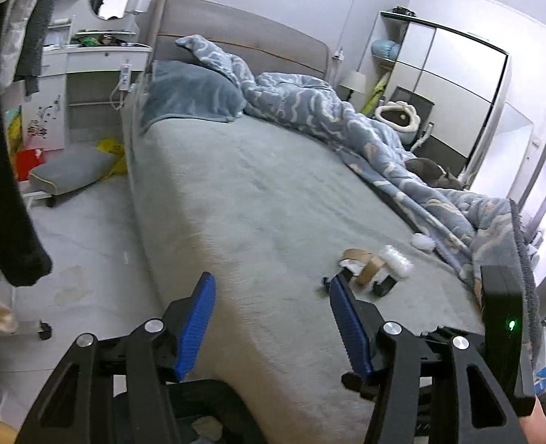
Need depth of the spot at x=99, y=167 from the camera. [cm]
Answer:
101.9 centimetres
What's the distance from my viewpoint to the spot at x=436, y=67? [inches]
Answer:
64.3 inches
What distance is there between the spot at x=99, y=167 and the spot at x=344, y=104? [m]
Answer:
1.191 metres
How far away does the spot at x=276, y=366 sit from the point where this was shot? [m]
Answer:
0.251 metres
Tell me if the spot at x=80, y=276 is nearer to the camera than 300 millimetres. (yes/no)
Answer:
no
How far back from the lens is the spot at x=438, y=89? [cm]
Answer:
168.8 centimetres
